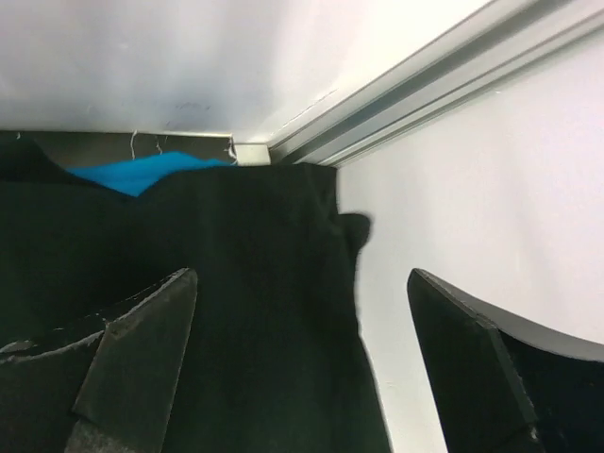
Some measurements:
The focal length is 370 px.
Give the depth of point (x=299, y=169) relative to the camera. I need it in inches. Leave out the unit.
9.6
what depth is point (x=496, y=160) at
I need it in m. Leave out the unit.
0.192
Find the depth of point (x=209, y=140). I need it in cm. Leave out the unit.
23.7
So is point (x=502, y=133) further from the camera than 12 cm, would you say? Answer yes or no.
Yes.
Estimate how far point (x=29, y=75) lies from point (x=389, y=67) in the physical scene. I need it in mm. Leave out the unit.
168
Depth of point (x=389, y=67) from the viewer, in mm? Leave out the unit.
205
